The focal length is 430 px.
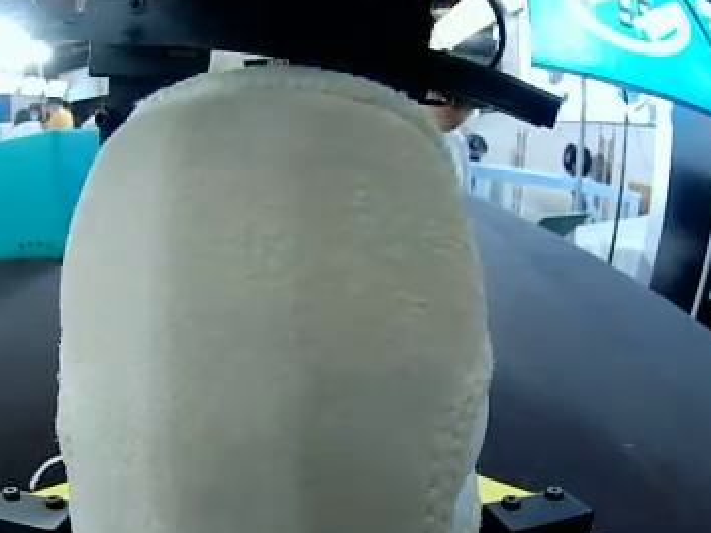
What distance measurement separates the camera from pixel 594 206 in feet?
9.187

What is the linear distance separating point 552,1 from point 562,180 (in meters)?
1.163

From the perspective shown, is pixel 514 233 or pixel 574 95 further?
pixel 574 95

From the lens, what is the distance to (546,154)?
4.219 meters

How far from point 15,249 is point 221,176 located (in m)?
0.470

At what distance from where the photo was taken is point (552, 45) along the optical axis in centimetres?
117.9

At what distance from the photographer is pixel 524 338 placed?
271 mm

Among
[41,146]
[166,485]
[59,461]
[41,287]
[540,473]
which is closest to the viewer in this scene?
[166,485]

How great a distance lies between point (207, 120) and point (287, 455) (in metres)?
0.044

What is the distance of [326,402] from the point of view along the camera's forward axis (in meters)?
0.048

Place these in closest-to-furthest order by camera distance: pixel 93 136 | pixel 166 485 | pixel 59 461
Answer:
pixel 166 485 < pixel 59 461 < pixel 93 136

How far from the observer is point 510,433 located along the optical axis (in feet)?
0.571

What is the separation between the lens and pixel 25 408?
14.9cm

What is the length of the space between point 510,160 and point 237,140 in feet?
17.709

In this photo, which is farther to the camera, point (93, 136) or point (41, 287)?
point (93, 136)

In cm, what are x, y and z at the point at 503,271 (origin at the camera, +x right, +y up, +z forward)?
(15.2, -0.3, 41.8)

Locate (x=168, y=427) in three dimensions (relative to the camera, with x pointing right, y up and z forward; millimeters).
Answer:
(-22, -19, 45)

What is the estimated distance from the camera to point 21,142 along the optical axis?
32.6cm

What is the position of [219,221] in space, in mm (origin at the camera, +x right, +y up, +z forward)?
(-16, 6, 50)

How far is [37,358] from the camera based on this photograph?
193 mm

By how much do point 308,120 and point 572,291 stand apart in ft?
1.289

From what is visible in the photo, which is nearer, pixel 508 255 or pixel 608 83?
pixel 508 255

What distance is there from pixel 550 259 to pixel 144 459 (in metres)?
0.516
